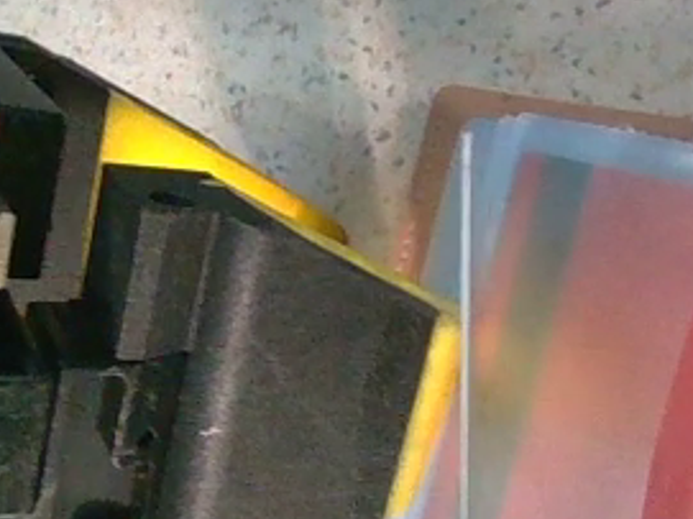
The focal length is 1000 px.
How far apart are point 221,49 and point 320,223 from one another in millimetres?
71

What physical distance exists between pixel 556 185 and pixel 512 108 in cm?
2.8

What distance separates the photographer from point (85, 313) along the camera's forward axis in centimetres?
13.9

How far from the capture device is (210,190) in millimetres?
138

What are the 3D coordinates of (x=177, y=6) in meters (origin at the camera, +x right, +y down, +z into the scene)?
(-0.046, -0.070, 0.282)

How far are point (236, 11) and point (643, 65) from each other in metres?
0.125

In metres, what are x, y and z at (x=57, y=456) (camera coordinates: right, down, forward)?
(-0.035, 0.024, 0.127)

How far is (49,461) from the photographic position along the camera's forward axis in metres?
0.127

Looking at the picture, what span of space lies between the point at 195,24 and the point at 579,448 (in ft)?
0.553

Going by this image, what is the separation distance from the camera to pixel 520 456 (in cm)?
16.6

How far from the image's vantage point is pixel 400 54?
0.215 m

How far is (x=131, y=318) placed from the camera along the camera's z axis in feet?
0.416

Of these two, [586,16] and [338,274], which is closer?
[338,274]

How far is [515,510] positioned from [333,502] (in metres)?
0.036

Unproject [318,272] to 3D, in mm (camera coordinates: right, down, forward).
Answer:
(-3, 2, 132)

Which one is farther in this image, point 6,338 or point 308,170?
point 308,170

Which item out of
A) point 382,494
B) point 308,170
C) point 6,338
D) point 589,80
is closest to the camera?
point 6,338

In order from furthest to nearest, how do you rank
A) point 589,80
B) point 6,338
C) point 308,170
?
1. point 308,170
2. point 589,80
3. point 6,338

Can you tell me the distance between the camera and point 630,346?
15.3 centimetres

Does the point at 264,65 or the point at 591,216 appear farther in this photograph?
the point at 264,65

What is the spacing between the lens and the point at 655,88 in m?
0.167

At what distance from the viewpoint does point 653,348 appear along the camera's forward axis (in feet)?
0.492
